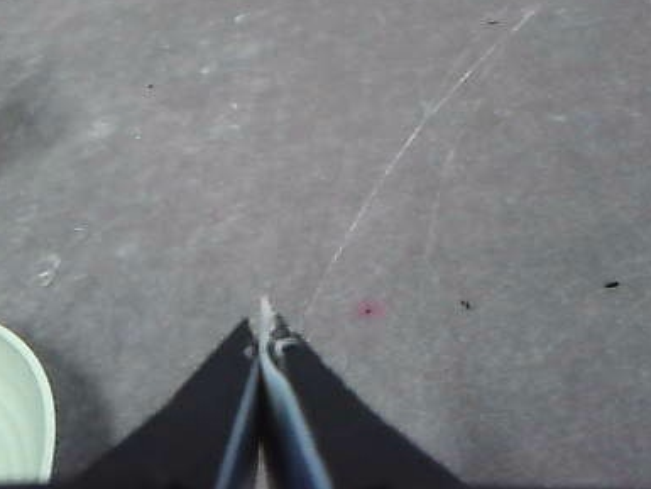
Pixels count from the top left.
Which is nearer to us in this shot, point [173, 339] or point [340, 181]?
Between point [340, 181] and point [173, 339], the nearer to the camera turns out to be point [173, 339].

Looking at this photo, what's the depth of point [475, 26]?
The range from the camera to point [475, 26] is 0.486 metres.

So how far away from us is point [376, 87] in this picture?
The camera is separated from point [376, 87] by 0.447 metres.

